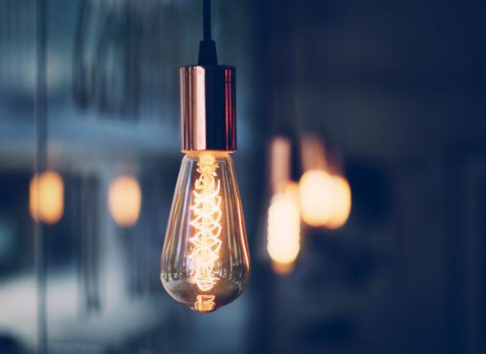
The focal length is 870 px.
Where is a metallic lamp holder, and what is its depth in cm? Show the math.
Location: (208, 108)
Edge pixels: (207, 65), (209, 149)
Span in pixels = √((209 − 207)² + (149 − 65)²) = 84 px
Actual span ≈ 5.7 cm
Depth = focal length × actual span ÷ span in pixels = 870 × 5.7 ÷ 84 = 59.0 cm
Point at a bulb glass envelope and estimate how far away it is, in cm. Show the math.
Location: (205, 235)
Edge pixels: (204, 311), (208, 151)
Span in pixels = √((208 − 204)² + (311 − 151)²) = 160 px
Actual span ≈ 11.4 cm
Depth = focal length × actual span ÷ span in pixels = 870 × 11.4 ÷ 160 = 62.0 cm
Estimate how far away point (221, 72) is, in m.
0.59
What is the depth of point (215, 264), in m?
0.62
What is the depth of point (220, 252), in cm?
62.1
